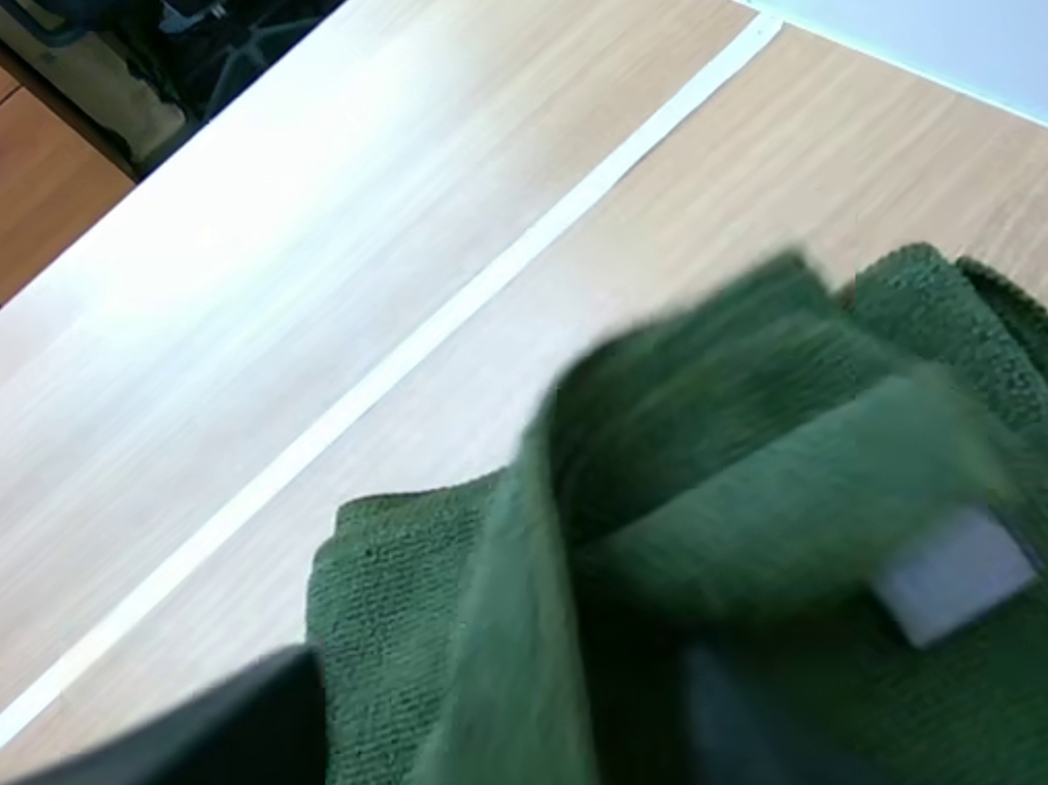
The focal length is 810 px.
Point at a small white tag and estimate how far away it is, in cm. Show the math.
Location: (953, 572)
Endpoints: (894, 618), (1011, 536)
Size in the image = √((1011 - 894)² + (618 - 536)²) = 143 px
Real size ≈ 2.3 cm
Distance from the camera = focal length × real size / size in the image = 810 × 2.3 / 143 = 13.0 cm
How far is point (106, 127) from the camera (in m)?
1.820
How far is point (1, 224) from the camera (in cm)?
164.5
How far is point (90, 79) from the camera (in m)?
1.762
